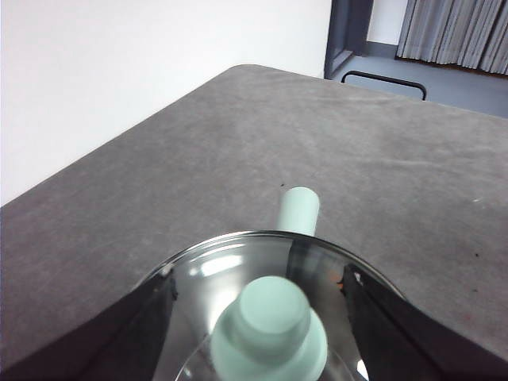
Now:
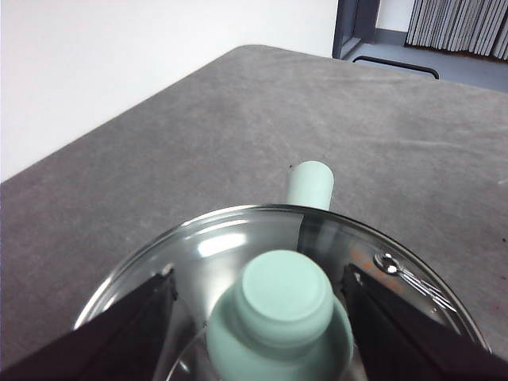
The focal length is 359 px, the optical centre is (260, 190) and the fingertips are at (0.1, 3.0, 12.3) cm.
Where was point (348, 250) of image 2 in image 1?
[332, 270]
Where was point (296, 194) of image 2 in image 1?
[286, 219]
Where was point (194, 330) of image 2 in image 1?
[196, 341]
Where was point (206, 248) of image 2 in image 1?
[208, 268]
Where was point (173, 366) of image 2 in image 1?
[179, 372]
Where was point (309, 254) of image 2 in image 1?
[296, 276]
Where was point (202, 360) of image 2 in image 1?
[205, 367]
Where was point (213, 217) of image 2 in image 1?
[215, 243]
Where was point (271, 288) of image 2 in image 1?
[264, 308]
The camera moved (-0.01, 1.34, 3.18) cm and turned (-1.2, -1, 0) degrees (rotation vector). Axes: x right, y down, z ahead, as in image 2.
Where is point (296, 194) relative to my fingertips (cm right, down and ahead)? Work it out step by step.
Same point in image 1: (286, 219)
Lens distortion: small
With the camera's turn undone = (286, 219) rotated by (1.2, 1, 0) degrees = (292, 211)
Parallax in y = 211 - 194 = 17 px
Pixels from centre = 211 - 190 = 21 px
Depth = (focal length * move down - pixels from centre * move ahead) / parallax = (359 * 1.34 - 21 * 3.18) / 17 = (481.06 - 66.78) / 17 = 414.28 / 17 = 24.4 cm
Right of the camera = (x - centre x) * depth / focal length = (296 - 260) * 24.4 / 359 = 2.4 cm
Down from the camera = (y - centre y) * depth / focal length = (194 - 190) * 24.4 / 359 = 0.3 cm
Offset = (right, down, depth) - fingertips = (2.4, 0.3, 24.4) - (0.1, 3.0, 12.3) = (2.3, -2.7, 12.1) cm
Between the fingers? no
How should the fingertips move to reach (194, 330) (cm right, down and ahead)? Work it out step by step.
Same point in image 1: (196, 341)
Lens distortion: small
With the camera's turn undone = (196, 341) rotated by (1.2, 1, 0) degrees = (203, 332)
Parallax in x = 203 - 194 = 9 px, too small to triangulate
Estimated depth ~ 18.6 cm
Right of the camera = (x - centre x) * depth / focal length = (194 - 260) * 18.6 / 359 = -3.4 cm
Down from the camera = (y - centre y) * depth / focal length = (330 - 190) * 18.6 / 359 = 7.3 cm
Offset = (right, down, depth) - fingertips = (-3.4, 7.3, 18.6) - (0.1, 3.0, 12.3) = (-3.5, 4.3, 6.3) cm
Between the fingers? no
